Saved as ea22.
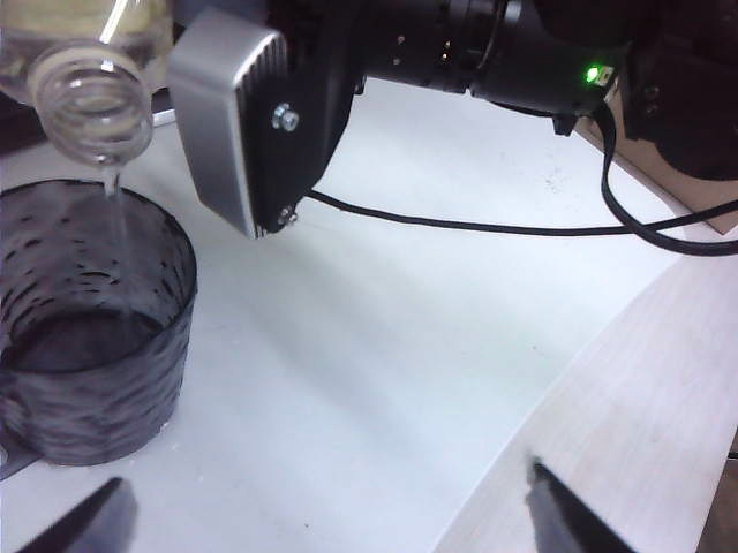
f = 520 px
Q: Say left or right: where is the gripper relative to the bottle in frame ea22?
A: right
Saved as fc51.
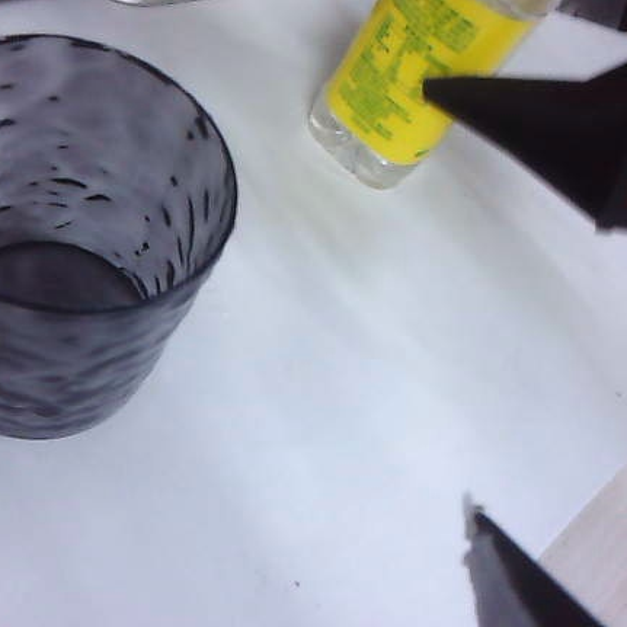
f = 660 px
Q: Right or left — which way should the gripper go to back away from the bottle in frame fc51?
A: left
